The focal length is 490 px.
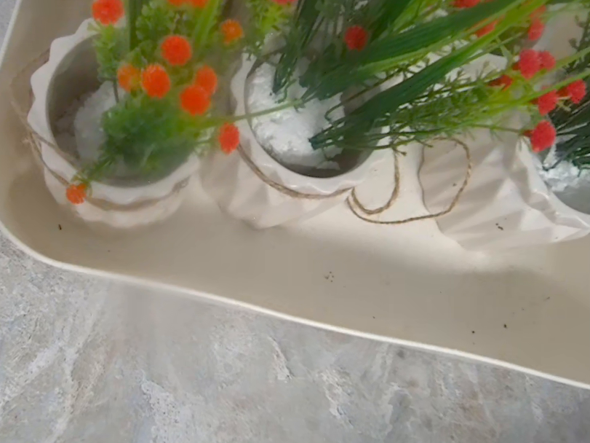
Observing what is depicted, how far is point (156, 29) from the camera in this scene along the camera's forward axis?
0.543ft

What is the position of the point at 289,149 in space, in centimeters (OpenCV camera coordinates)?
(-0.5, -3.5, 25.6)

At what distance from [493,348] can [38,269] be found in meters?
0.29

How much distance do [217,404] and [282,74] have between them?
0.571ft

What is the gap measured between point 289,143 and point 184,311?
0.11m

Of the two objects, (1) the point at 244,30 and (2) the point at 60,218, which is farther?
(2) the point at 60,218

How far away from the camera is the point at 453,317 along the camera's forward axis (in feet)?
1.15

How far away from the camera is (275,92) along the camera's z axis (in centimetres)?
24.8

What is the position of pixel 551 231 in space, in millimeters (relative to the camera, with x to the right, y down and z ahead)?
(136, 4, 312)

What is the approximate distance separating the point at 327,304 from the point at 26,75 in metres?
0.21

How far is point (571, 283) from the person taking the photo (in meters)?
0.37

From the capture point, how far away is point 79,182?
18.9 cm

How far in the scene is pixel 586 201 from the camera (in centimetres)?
32.3

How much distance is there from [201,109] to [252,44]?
0.141 ft

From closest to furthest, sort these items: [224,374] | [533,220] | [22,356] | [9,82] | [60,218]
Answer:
[9,82] → [60,218] → [22,356] → [224,374] → [533,220]

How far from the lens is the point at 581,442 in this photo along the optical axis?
37.2 cm

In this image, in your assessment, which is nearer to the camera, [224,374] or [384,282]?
[224,374]

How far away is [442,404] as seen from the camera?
337 mm

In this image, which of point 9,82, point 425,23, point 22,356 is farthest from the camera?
point 22,356

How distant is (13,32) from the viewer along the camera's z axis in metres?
0.20

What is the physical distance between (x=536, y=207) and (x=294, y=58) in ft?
0.52

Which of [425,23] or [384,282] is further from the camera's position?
[384,282]

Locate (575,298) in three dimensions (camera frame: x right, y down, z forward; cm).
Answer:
(17.0, 4.4, 36.1)
